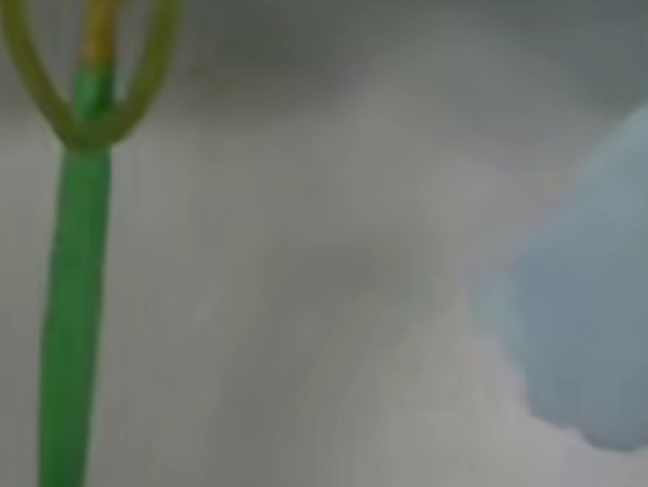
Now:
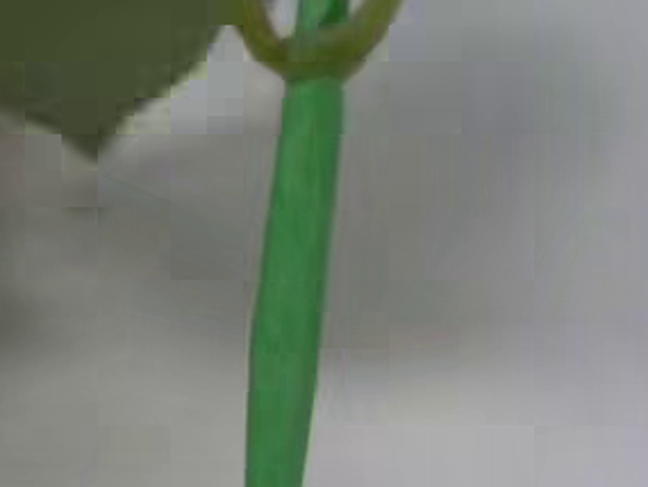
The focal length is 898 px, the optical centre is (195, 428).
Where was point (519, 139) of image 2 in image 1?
out of view
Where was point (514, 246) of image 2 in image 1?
out of view
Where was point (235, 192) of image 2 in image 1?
out of view
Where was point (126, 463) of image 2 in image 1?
out of view
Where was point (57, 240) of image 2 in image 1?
out of view
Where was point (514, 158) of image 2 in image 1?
out of view
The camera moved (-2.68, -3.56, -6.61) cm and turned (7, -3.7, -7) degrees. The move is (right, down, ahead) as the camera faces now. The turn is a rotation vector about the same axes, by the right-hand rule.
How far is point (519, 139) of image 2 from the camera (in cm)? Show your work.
Same point in image 1: out of view, so can't triangulate
Depth by eye ≈ 16.0 cm
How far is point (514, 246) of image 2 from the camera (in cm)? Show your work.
Same point in image 1: out of view, so can't triangulate
Depth by eye ≈ 16.2 cm
